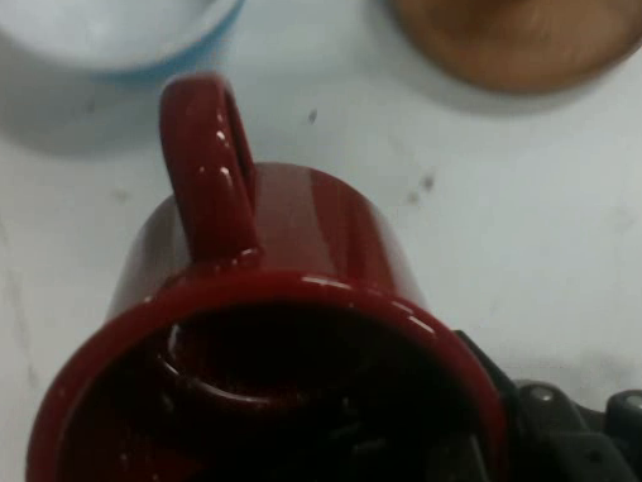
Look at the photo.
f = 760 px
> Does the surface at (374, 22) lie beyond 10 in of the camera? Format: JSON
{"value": true}
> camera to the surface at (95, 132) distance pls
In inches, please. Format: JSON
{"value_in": 16.2}
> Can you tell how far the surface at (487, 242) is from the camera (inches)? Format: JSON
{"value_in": 15.2}
